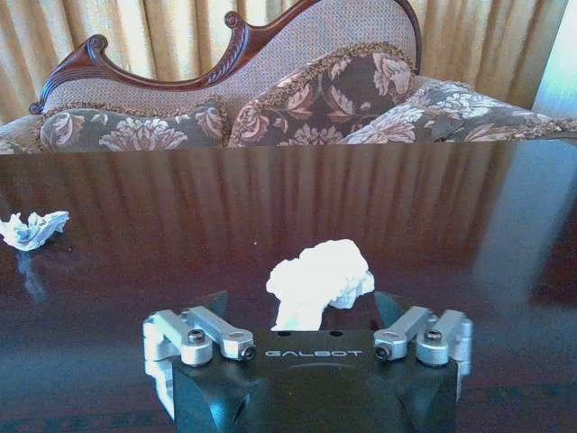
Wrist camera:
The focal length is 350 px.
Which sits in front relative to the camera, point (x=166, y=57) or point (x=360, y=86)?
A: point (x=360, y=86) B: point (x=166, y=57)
A
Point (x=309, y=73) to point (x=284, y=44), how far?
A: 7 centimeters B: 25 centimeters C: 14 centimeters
B
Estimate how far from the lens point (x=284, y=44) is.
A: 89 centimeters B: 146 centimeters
B
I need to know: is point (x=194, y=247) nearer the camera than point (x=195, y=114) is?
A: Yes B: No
A
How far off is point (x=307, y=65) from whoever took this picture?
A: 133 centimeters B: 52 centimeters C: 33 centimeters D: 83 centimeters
A
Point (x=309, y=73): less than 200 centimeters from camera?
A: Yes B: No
A
